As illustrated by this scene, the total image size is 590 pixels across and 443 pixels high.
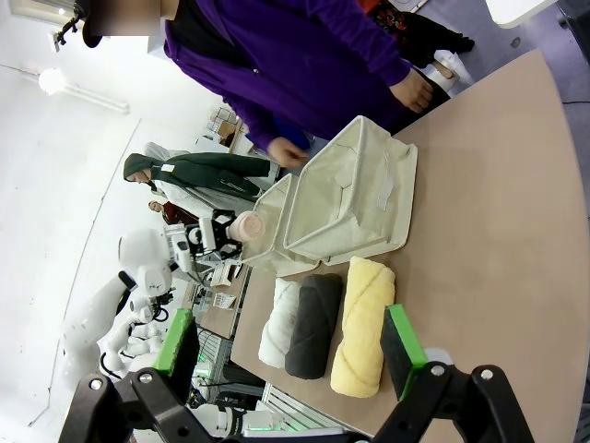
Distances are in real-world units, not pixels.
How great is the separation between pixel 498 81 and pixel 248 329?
1.03 meters

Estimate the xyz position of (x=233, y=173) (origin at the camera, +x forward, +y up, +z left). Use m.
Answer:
(2.158, 0.362, 0.410)

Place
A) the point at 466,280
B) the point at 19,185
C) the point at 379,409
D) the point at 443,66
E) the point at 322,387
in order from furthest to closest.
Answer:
1. the point at 19,185
2. the point at 443,66
3. the point at 322,387
4. the point at 379,409
5. the point at 466,280

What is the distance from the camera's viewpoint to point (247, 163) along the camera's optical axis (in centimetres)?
216.8

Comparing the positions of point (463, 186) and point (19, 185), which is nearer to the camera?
point (463, 186)

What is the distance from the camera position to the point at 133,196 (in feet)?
17.79

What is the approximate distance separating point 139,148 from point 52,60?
88.32 inches

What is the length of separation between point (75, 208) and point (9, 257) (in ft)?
4.75

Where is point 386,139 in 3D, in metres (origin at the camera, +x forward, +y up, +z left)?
(0.603, 0.169, -0.172)

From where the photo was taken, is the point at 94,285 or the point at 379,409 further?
the point at 94,285

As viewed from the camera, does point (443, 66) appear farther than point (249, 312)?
Yes

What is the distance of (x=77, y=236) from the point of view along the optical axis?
15.273ft

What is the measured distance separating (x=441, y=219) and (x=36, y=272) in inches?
223.91

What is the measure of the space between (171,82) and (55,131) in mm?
2524

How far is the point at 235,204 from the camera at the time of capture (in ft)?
6.95

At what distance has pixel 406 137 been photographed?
66.6 cm

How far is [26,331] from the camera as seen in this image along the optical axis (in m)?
3.78

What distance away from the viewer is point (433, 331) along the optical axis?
43.2 cm

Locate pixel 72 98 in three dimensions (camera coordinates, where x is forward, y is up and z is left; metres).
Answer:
(4.762, 2.360, 4.038)

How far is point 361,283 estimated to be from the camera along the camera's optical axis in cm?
51.8

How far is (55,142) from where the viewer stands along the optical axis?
457.1 centimetres

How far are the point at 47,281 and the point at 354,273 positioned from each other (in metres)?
5.48

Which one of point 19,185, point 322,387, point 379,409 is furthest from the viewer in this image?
point 19,185
